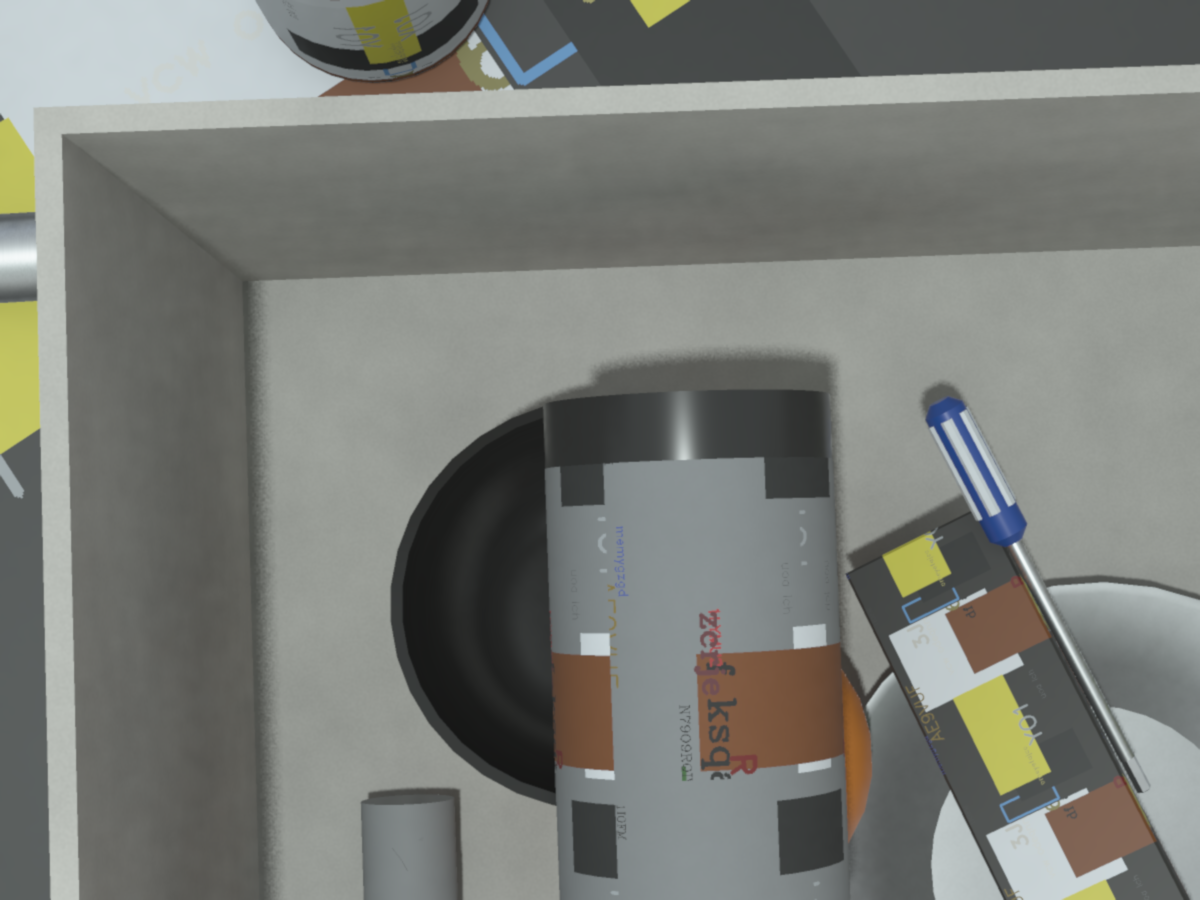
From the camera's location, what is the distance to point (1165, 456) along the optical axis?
0.641 metres

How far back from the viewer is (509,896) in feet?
2.079

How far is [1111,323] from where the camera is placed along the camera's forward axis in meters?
0.644

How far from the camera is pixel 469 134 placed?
1.453 ft

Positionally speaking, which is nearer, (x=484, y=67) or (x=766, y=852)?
(x=766, y=852)

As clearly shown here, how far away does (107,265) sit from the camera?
46.4 centimetres

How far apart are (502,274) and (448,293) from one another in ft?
0.057

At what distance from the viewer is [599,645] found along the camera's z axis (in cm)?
46.8

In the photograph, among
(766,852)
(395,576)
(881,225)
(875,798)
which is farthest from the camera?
(875,798)

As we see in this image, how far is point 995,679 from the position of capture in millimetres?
571

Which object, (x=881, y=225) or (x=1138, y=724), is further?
(x=1138, y=724)

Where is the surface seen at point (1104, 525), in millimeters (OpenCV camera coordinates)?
(152, 23, 640)

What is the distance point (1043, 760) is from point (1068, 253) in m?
0.166

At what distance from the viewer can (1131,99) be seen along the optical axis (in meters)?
0.433

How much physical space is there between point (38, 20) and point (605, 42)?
174mm

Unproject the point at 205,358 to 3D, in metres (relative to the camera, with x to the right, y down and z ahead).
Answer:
(-0.108, -0.025, 0.578)

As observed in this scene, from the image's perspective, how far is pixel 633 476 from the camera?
46.4 cm

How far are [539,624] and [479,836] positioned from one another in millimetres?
102

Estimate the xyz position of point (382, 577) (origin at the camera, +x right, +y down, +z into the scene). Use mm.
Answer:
(-66, 38, 639)

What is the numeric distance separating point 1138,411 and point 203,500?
28.0 centimetres

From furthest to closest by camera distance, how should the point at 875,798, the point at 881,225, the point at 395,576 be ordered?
1. the point at 875,798
2. the point at 881,225
3. the point at 395,576

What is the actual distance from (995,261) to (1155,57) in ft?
0.266
